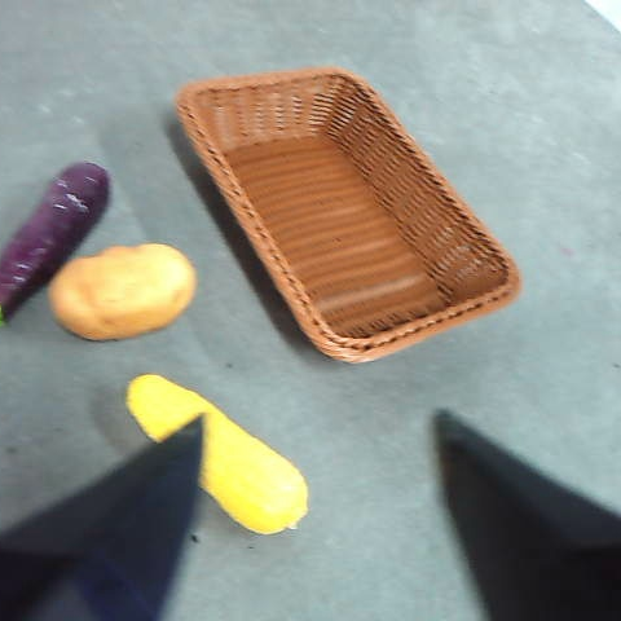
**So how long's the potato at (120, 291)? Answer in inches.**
3.8 in.

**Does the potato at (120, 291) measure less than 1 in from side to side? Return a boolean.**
False

